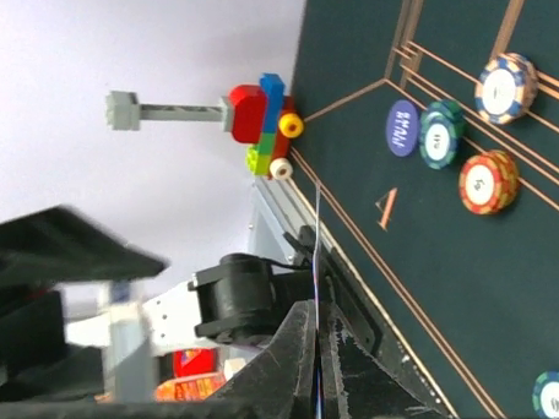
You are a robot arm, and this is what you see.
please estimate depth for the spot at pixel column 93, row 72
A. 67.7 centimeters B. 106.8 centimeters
A.
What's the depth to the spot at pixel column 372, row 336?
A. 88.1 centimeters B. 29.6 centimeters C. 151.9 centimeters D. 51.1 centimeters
D.
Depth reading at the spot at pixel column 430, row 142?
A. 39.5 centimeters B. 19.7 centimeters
A.
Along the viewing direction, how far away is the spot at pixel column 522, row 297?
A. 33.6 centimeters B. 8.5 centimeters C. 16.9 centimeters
A.
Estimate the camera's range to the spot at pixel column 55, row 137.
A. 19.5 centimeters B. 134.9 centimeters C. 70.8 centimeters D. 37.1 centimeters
C.
